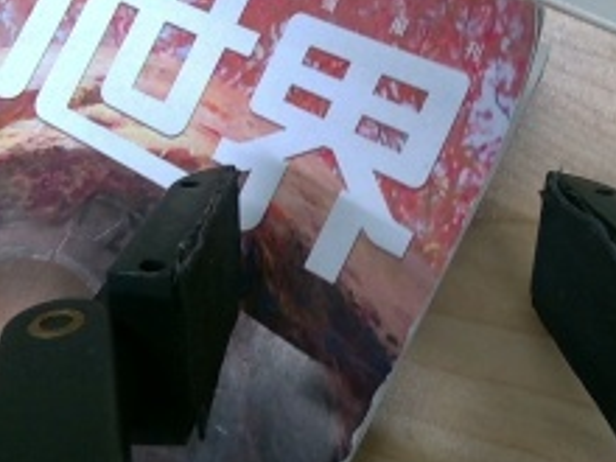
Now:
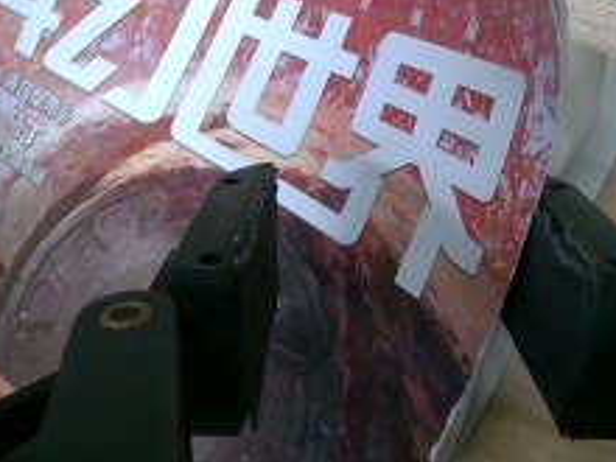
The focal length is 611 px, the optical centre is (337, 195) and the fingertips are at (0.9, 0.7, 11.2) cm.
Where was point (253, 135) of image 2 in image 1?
[132, 113]
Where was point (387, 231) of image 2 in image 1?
[295, 215]
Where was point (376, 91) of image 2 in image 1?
[280, 71]
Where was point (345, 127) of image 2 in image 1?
[243, 106]
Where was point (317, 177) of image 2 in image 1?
[209, 158]
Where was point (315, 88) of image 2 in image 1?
[205, 63]
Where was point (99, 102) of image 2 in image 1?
out of view
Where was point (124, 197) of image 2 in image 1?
out of view
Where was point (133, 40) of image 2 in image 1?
out of view
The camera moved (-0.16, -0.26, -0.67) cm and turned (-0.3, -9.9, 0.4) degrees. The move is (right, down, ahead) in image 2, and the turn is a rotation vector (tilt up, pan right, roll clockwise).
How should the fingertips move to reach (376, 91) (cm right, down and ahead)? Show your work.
Match in image 1: (280, 71)
Lens distortion: small
Corrected for the turn = (280, 71) rotated by (0.3, 9.9, -0.4) degrees = (385, 68)
Parallax in y = 68 - 91 = -23 px
Pixels from centre = 68 - 195 = -127 px
Depth = (focal length * move down - pixels from centre * move ahead) / parallax = (611 * (-0.26) - (-127) * (-0.67)) / (-23) = (-158.86 - 85.09) / (-23) = -243.95 / (-23) = 10.6 cm
Right of the camera = (x - centre x) * depth / focal length = (376 - 337) * 10.6 / 611 = 0.7 cm
Down from the camera = (y - centre y) * depth / focal length = (91 - 195) * 10.6 / 611 = -1.8 cm
Offset = (right, down, depth) - fingertips = (0.7, -1.8, 10.6) - (0.9, 0.7, 11.2) = (-0.2, -2.5, -0.6) cm
Is that point where the fingertips would close? no
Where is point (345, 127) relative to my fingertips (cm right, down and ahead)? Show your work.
Match in image 1: (243, 106)
Lens distortion: small
Corrected for the turn = (243, 106) rotated by (0.3, 9.9, -0.4) degrees = (349, 104)
Parallax in y = 104 - 127 = -23 px
Pixels from centre = 104 - 195 = -91 px
Depth = (focal length * move down - pixels from centre * move ahead) / parallax = (611 * (-0.26) - (-91) * (-0.67)) / (-23) = (-158.86 - 60.97) / (-23) = -219.83 / (-23) = 9.6 cm
Right of the camera = (x - centre x) * depth / focal length = (345 - 337) * 9.6 / 611 = 0.1 cm
Down from the camera = (y - centre y) * depth / focal length = (127 - 195) * 9.6 / 611 = -1.1 cm
Offset = (right, down, depth) - fingertips = (0.1, -1.1, 9.6) - (0.9, 0.7, 11.2) = (-0.8, -1.8, -1.6) cm
Is that point where the fingertips would close? no
